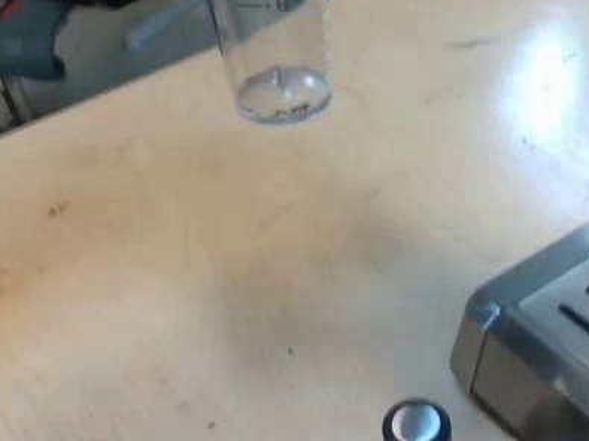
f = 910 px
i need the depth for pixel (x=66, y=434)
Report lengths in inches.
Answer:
16.9 inches
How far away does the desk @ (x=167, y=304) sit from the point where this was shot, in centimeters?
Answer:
48.5 centimeters
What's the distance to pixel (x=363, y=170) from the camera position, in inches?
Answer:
21.6 inches
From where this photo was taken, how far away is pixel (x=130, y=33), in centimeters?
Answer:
223.9 centimeters
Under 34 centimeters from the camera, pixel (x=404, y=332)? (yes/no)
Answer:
no
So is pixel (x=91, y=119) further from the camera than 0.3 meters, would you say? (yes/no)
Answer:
yes
